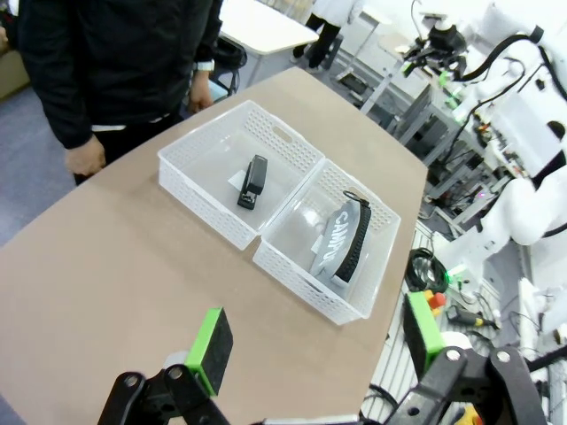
1. From the camera's point of view, is the point at (415, 117) more than 170 inches away? Write 1 for yes and 0 for no.
0
2. What's the camera's distance to the point at (269, 319)? Tell me briefly.
About 19.3 inches.
3. What's the z-distance of the point at (258, 184) from the camera? Tell me briefly.
About 23.2 inches.
4. Give the depth of the point at (516, 142) relative to the camera. Tell me briefly.
The camera is 88.1 inches from the point at (516, 142).
